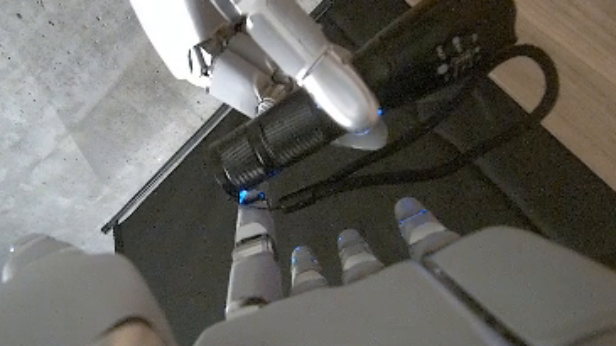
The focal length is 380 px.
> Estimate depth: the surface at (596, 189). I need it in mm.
Depth: 507 millimetres.
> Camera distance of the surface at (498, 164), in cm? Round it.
The surface at (498, 164) sits about 57 centimetres away.
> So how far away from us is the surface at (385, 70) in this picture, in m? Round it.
0.19 metres or so.
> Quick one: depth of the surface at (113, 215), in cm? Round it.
It's about 111 centimetres away.
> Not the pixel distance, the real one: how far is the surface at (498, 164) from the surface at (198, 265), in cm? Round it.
Somewhere around 57 centimetres.
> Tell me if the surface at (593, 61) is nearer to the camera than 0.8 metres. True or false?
True.
